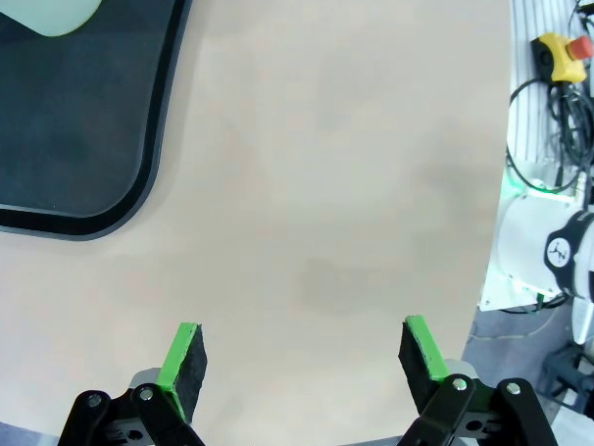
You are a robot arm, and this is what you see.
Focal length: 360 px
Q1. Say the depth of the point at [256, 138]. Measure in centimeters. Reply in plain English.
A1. Judging by eye, the point at [256, 138] is 24.2 centimeters from the camera.

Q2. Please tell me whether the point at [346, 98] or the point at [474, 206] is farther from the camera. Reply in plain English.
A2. From the camera's viewpoint, the farther of the point at [346, 98] and the point at [474, 206] is the point at [474, 206].

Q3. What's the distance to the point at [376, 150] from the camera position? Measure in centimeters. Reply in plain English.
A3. The picture puts the point at [376, 150] at a depth of 26.6 centimeters.

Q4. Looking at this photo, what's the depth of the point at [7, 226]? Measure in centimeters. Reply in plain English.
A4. The distance from the camera to the point at [7, 226] is 19.2 centimeters.

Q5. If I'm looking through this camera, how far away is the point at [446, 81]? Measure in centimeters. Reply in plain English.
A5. The depth of the point at [446, 81] is 27.2 centimeters.

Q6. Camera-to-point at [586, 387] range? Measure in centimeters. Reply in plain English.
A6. The depth of the point at [586, 387] is 128.8 centimeters.

